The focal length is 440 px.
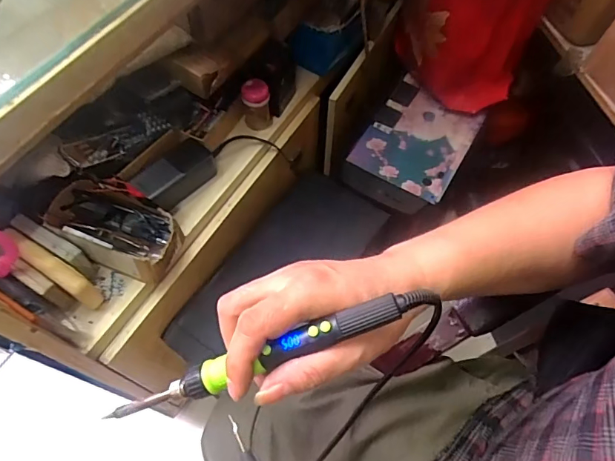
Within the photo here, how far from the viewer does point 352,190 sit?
0.838 m

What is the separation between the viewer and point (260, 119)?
769mm

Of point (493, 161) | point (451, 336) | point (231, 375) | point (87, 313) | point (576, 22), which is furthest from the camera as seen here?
point (493, 161)

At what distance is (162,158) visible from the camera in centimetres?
68.7

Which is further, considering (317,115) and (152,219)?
(317,115)

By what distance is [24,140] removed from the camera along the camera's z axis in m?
0.334

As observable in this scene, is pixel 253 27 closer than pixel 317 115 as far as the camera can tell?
Yes

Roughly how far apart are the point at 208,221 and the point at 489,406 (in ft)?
1.552

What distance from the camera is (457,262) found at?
32.8cm

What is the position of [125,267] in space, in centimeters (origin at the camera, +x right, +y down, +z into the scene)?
(-24.7, 5.1, 60.4)

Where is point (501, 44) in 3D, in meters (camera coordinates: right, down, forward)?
(0.381, -0.365, 0.857)

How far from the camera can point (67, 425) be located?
1017mm

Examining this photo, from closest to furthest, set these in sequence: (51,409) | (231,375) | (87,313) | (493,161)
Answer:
1. (231,375)
2. (87,313)
3. (51,409)
4. (493,161)

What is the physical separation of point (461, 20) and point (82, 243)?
72.9 cm

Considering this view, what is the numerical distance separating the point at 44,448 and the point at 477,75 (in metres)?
1.259

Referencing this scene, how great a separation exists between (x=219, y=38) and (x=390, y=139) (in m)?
0.403

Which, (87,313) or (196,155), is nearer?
(87,313)

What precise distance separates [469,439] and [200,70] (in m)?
0.579

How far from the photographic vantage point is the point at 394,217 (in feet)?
2.707

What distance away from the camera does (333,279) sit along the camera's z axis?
0.286 meters

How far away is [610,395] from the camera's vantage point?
11.42 inches

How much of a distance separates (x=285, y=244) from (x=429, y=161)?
13.40 inches

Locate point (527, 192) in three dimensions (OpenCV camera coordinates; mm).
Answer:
(199, -35, 395)
